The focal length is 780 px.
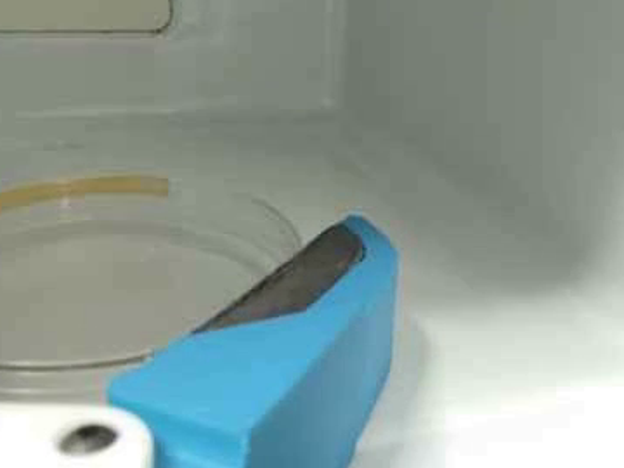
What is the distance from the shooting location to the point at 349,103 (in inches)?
13.01

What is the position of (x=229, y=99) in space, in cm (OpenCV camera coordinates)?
(-3.5, -5.6, 32.5)

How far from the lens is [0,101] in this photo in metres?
0.308

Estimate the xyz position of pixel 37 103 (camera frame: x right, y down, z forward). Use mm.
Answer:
(-109, -52, 311)

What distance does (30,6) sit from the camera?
11.80 inches

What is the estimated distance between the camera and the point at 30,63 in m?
0.306

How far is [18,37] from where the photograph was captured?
0.302 m

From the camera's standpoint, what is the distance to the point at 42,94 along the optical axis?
311mm

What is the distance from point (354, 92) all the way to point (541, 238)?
0.433 ft

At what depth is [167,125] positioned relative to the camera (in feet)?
1.055

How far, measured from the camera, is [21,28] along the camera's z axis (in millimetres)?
301

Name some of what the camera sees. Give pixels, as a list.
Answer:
- white incubator floor (510, 390)
- clear round petri dish (73, 286)
